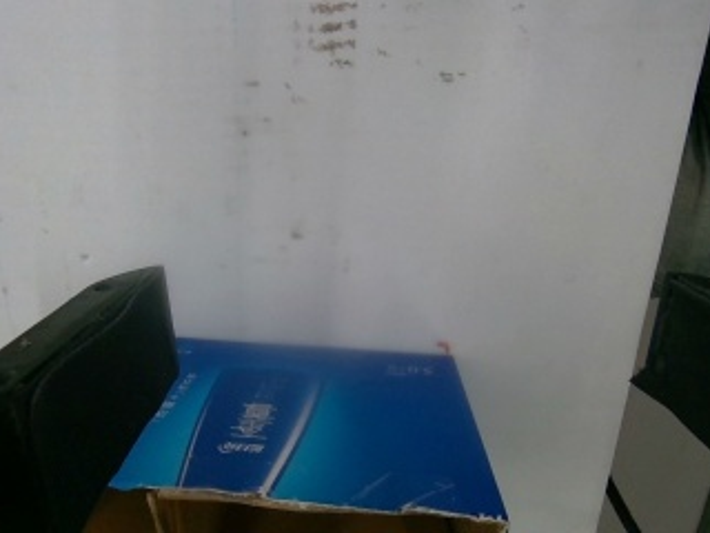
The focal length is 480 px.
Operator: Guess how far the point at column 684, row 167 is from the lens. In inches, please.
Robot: 17.5 inches
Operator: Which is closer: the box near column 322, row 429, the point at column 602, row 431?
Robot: the box near column 322, row 429
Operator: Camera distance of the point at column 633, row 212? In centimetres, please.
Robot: 32.8 centimetres
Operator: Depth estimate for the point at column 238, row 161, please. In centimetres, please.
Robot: 32.7 centimetres
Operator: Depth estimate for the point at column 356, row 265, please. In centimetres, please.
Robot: 34.3 centimetres
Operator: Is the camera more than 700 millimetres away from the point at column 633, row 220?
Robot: nope
